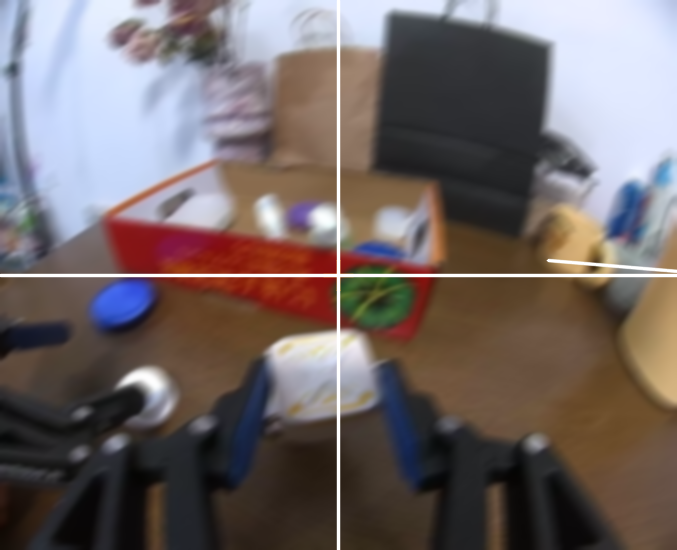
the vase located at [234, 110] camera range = 46cm
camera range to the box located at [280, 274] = 22cm
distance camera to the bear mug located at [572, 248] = 33cm
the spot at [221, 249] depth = 22cm
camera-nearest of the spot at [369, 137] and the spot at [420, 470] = The spot at [420, 470]
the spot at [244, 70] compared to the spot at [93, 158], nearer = The spot at [244, 70]
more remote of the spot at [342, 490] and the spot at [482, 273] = The spot at [482, 273]
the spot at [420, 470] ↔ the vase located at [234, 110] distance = 56cm
